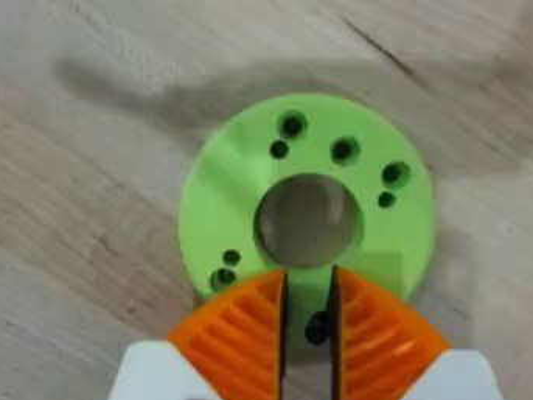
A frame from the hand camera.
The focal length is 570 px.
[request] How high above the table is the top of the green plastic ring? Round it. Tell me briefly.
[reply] It reaches 0.03 meters.
